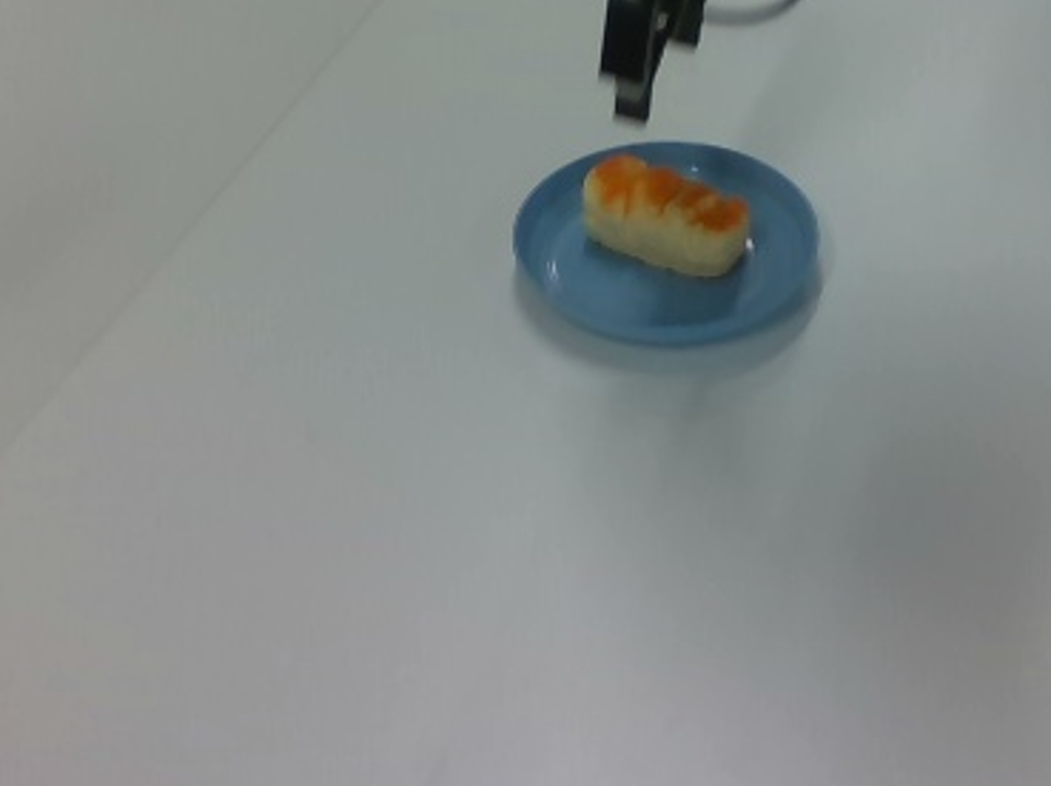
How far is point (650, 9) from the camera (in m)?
0.971
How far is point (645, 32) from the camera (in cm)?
97.7
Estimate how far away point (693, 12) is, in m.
1.096
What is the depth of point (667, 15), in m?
1.010
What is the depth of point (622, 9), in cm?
97.6
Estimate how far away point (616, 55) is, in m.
1.017
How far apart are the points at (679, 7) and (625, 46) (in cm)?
4.7
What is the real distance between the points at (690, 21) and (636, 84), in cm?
12.2
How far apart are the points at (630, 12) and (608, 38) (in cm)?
2.3
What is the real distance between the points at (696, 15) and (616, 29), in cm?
12.8
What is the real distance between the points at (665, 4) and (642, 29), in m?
0.038
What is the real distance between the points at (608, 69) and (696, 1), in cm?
11.9
